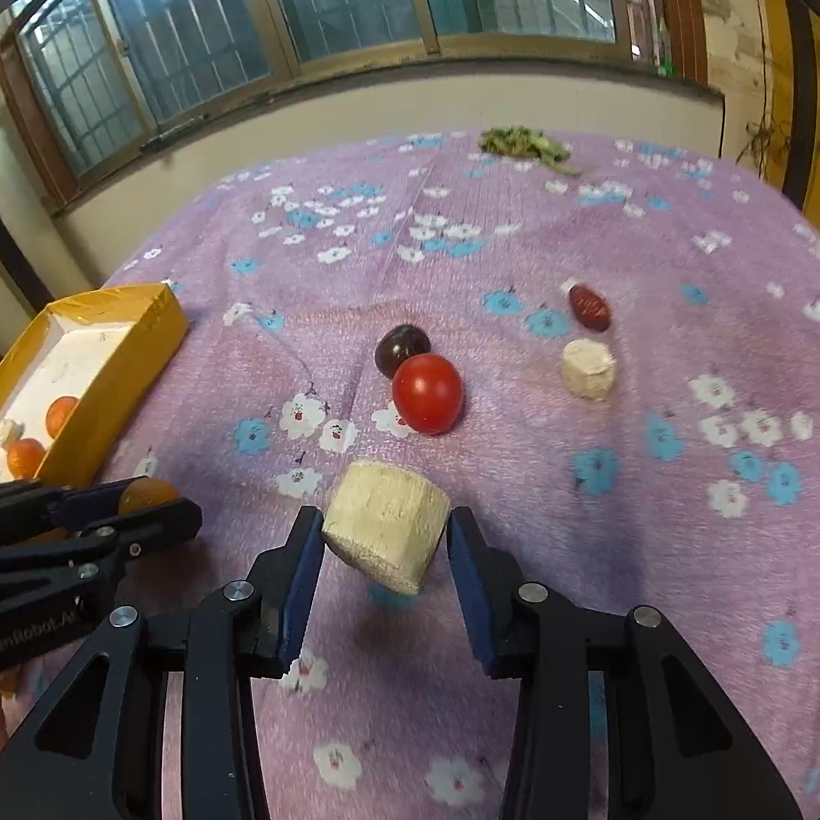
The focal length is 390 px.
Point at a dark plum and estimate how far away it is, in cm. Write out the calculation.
Pixel: (401, 350)
Endpoints: (376, 364), (423, 331)
Span in the image = √((423 − 376)² + (364 − 331)²) = 57 px
Physical span ≈ 2.7 cm
Depth = focal length × physical span / span in the image = 390 × 2.7 / 57 = 18.5 cm
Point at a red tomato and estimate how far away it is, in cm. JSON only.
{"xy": [427, 393], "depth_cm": 15.2}
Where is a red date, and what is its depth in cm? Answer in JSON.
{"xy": [589, 306], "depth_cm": 17.6}
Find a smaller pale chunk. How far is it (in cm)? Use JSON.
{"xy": [587, 369], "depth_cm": 14.8}
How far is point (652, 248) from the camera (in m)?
0.217
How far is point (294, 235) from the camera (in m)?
0.325
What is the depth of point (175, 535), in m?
0.139
